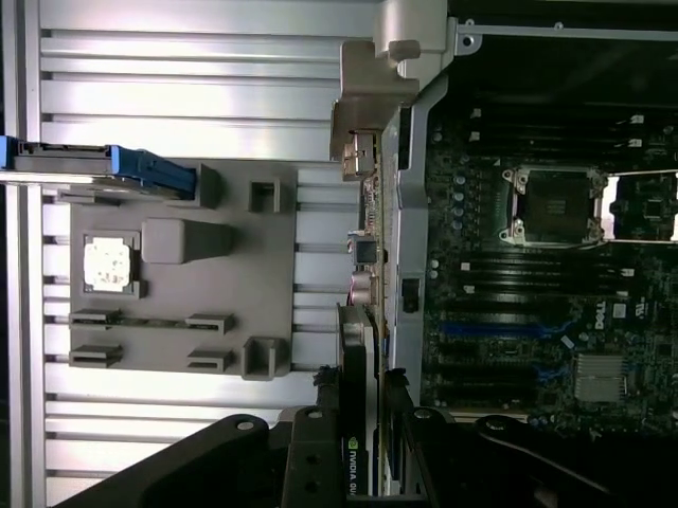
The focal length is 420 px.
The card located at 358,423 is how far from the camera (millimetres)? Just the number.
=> 140
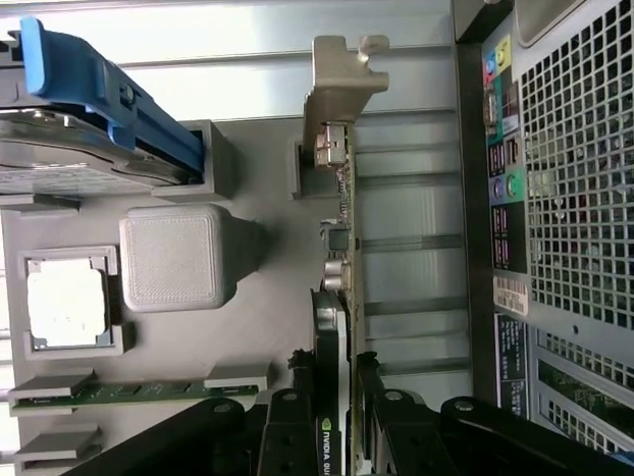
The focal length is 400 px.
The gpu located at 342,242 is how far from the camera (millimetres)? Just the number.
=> 155
